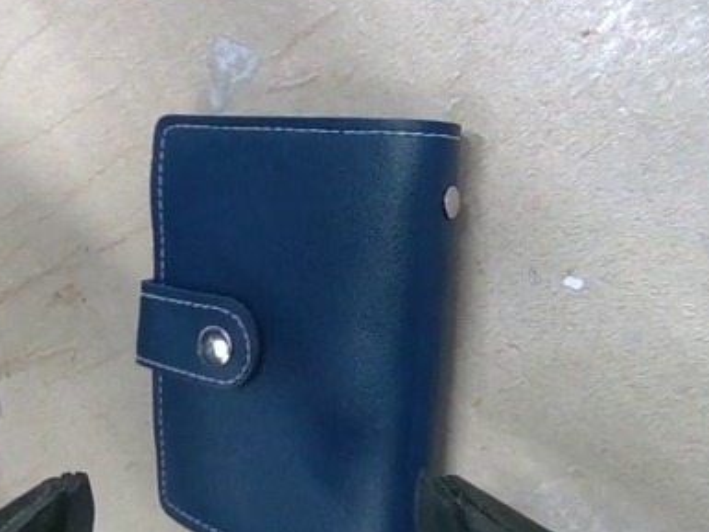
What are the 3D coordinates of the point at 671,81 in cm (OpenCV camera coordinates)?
(5.6, -3.3, 15.3)

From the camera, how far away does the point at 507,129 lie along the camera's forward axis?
0.551 feet

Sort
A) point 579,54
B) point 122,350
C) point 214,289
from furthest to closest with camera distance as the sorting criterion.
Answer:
point 122,350 → point 214,289 → point 579,54

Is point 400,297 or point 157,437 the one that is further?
point 157,437

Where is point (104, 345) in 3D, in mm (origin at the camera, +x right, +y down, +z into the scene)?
(-75, 24, 230)

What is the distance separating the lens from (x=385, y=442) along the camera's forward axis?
0.168 meters

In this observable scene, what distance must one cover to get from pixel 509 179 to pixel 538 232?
0.012 meters

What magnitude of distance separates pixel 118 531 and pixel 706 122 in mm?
190

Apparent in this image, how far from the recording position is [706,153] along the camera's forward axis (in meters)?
0.151

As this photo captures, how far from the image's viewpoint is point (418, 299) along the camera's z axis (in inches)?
6.44

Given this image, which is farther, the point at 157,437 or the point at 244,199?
the point at 157,437

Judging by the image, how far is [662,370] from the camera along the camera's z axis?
0.157 metres

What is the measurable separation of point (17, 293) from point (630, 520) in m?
0.190

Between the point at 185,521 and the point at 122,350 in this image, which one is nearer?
the point at 185,521

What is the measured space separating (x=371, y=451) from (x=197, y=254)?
0.200ft

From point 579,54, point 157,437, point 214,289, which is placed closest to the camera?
point 579,54

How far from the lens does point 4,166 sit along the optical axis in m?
0.246

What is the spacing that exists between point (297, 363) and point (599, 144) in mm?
76

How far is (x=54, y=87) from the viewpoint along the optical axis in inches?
9.13

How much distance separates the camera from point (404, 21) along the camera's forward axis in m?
0.177

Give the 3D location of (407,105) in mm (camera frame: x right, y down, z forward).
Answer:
(11, -34, 178)

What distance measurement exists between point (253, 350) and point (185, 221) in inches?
1.39

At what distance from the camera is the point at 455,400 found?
178mm
